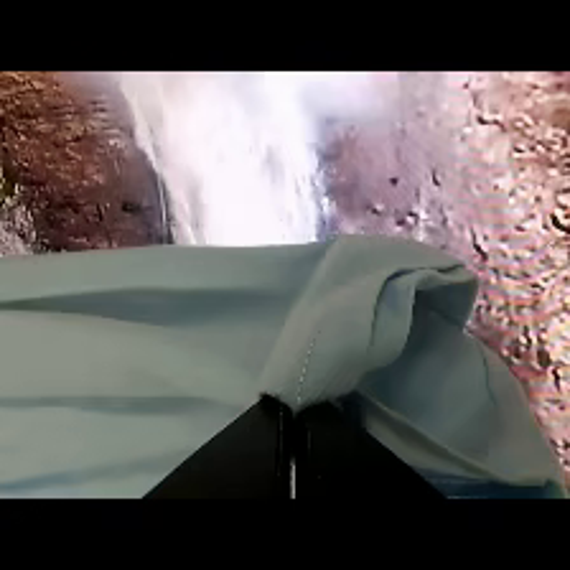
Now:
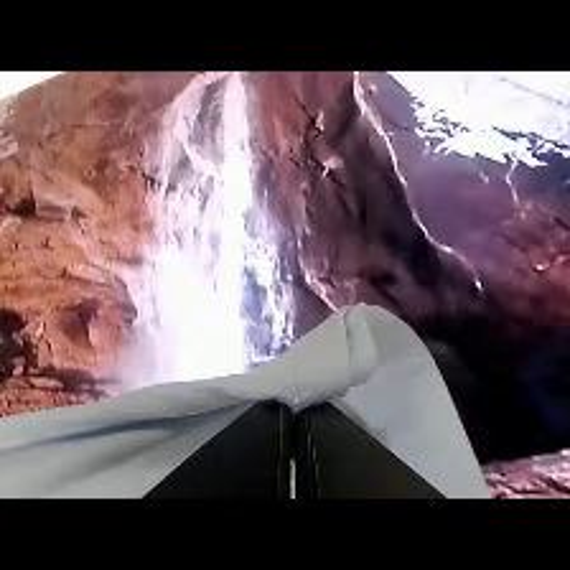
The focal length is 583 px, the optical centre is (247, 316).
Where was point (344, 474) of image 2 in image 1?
on the gripper
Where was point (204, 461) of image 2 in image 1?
on the gripper
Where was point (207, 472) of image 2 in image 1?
on the gripper
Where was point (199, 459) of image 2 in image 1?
on the gripper
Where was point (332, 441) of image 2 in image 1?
on the gripper
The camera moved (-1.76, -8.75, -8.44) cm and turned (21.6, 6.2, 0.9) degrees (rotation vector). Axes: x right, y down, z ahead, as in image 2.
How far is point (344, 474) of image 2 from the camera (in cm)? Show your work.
In image 1: it moves with the camera, so can't triangulate
Estimated depth ~ 11.0 cm
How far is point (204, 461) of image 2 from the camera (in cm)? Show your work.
In image 1: it moves with the camera, so can't triangulate
Estimated depth ~ 11.4 cm
